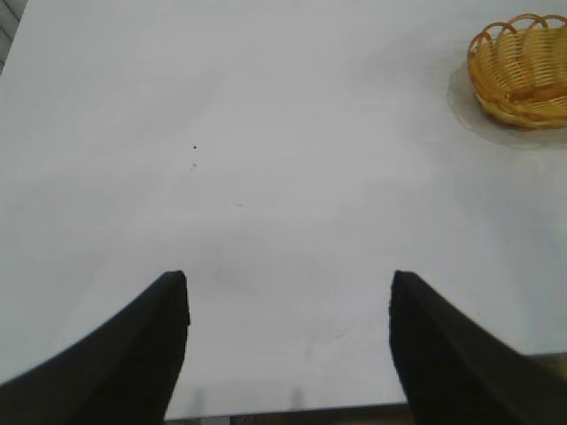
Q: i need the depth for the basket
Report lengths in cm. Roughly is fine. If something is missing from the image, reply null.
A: 43 cm
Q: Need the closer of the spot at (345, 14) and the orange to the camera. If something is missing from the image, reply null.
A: null
